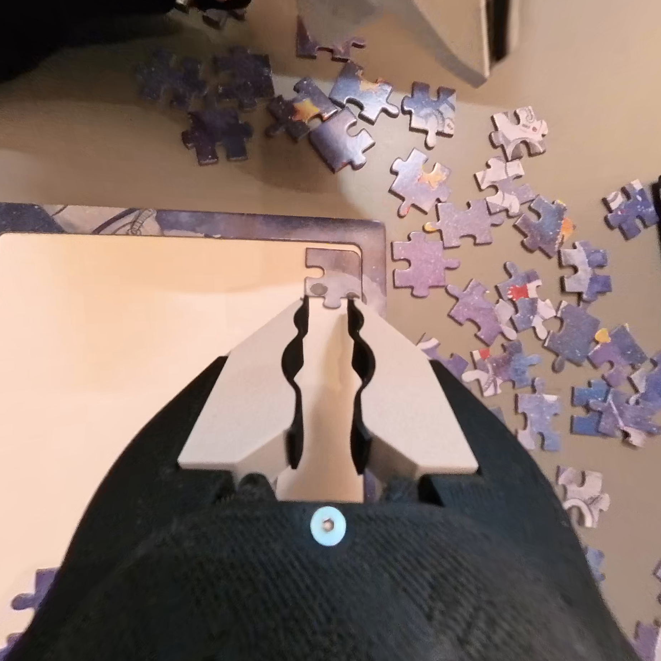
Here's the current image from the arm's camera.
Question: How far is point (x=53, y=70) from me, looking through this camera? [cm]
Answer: 15.2 cm

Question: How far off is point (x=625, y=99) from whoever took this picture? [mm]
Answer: 189 mm

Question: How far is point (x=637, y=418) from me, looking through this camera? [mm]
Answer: 174 mm

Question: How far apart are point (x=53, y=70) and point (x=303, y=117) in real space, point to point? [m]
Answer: 0.134 m

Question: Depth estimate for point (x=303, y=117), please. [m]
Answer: 0.165 m

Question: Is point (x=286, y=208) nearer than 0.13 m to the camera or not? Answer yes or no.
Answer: no

